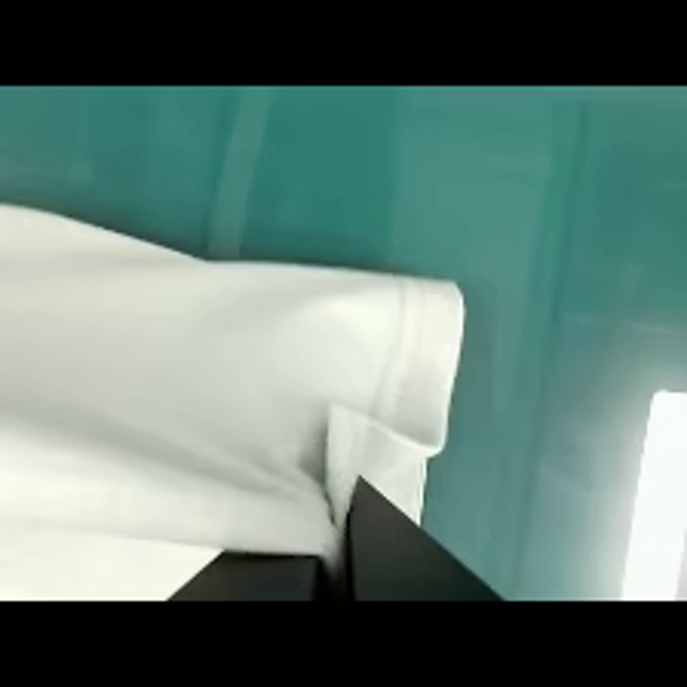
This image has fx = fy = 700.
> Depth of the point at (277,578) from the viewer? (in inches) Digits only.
4.4
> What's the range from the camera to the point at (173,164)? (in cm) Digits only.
26.4
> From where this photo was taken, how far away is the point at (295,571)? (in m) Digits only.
0.113
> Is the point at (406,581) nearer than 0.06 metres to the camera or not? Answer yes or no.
no
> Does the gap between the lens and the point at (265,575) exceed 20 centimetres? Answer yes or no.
no
